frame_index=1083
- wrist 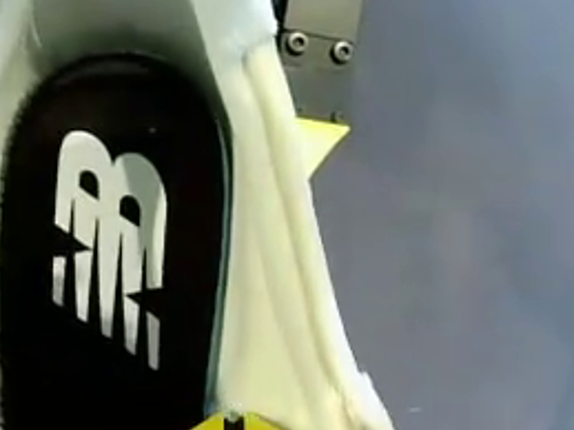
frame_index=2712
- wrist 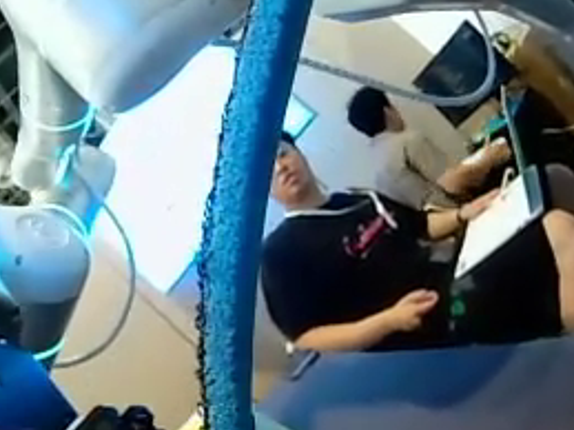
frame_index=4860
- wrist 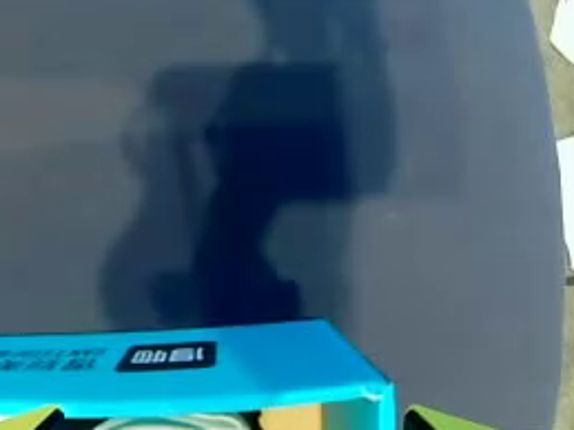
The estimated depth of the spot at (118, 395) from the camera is 19.7 centimeters.
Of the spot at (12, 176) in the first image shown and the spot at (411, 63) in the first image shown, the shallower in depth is the spot at (12, 176) in the first image shown.
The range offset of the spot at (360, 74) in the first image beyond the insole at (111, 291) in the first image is 7.9 centimeters.
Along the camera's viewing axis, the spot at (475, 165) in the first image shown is 20.5 centimeters out.
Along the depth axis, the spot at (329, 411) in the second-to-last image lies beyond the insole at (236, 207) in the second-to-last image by 53.1 centimeters.
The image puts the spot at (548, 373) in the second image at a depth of 29.2 centimeters.
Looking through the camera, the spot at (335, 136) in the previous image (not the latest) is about 221.5 centimeters away.
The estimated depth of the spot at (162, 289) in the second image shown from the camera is 209.5 centimeters.
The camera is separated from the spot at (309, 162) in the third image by 34.4 centimeters.
